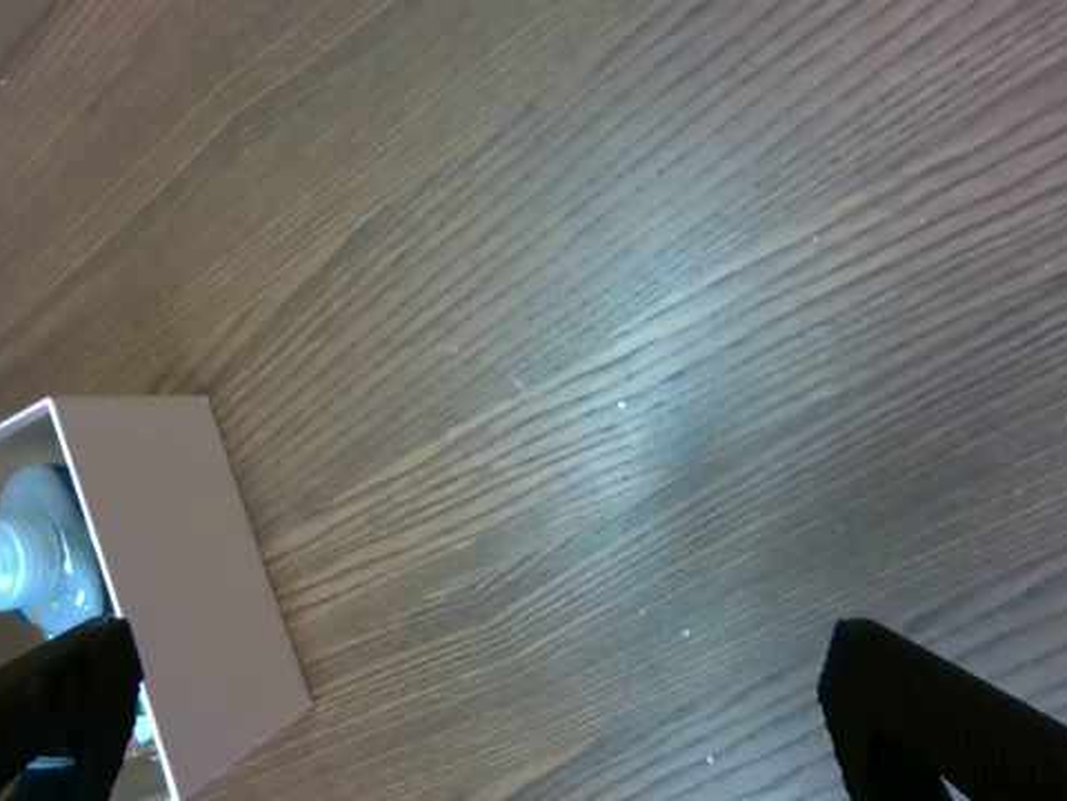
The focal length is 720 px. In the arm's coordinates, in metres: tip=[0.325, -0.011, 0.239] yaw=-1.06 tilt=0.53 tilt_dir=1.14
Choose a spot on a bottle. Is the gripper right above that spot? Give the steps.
Bottle: at (18, 566)
Spot straight below the gripper: (652, 471)
Offset right in the image ≈ -0.250 m
Offset up in the image ≈ -0.039 m
Image right, in the arm's axes = (cos(yaw), sin(yaw)) = (cos(-1.06), sin(-1.06)) = (0.489, -0.872)
Image up, in the arm's axes = (-sin(yaw), cos(yaw)) = (0.872, 0.489)
Move = offset right × image right + offset up × image up = -0.250 × (0.489, -0.872) + (-0.039) × (0.872, 0.489) = (-0.156, 0.199) m
Target = tip + move = (0.325, -0.011) + (-0.156, 0.199) = (0.169, 0.188) m
Distance to move = √((-0.156)² + 0.199²) = 0.253 m
Lined up (within 0.02 m)? 0.253 ≥ 0.02, so no
